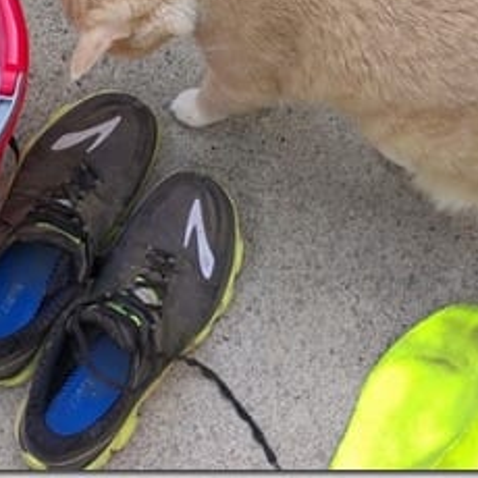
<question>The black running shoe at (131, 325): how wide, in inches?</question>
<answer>Probably around 3.6 inches.</answer>
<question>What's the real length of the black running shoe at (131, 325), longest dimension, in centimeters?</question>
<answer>Estimated 27.5 centimeters.</answer>
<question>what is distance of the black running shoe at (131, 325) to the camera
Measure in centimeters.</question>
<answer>About 118.9 centimeters from the camera.</answer>
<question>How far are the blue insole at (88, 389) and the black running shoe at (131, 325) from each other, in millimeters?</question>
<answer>Somewhere around 66 millimeters.</answer>
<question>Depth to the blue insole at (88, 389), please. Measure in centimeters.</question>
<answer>119.9 centimeters or so.</answer>
